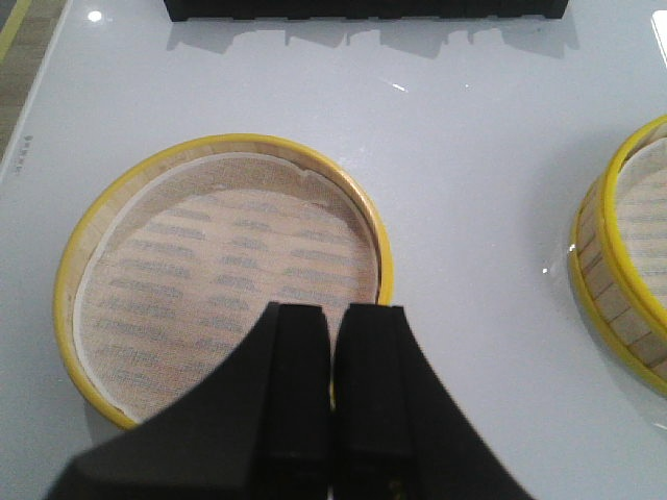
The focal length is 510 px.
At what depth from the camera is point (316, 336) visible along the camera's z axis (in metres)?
0.10

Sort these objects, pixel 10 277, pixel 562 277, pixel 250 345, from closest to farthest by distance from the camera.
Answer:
pixel 250 345 < pixel 562 277 < pixel 10 277

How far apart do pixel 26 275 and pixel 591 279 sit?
0.43m

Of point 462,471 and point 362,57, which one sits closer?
point 462,471

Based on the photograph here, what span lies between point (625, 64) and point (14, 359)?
578 mm

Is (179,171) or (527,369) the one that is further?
(179,171)

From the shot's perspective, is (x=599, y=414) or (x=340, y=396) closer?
(x=340, y=396)

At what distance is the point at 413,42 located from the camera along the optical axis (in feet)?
1.69

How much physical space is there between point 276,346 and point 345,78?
0.43 metres

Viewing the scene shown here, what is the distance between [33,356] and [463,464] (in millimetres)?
398

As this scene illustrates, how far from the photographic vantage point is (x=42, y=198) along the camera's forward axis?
1.469 ft

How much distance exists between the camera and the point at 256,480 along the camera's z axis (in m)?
0.07

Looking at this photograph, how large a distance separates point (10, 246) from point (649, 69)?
587 millimetres

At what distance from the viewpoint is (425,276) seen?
39.5cm

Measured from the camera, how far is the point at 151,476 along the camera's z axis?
2.39 inches

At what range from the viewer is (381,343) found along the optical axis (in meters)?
0.10

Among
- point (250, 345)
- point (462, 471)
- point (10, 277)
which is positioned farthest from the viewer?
point (10, 277)

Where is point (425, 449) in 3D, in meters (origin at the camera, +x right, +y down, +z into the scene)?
(0.013, 0.031, 0.072)

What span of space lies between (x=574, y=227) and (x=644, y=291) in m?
0.09

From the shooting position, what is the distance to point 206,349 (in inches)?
13.86

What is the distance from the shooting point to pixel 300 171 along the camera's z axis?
401mm

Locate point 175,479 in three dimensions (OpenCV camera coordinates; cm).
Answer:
(-1.9, 3.0, 6.0)

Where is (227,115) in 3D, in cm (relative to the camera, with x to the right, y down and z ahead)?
(-10.1, -10.5, 48.3)
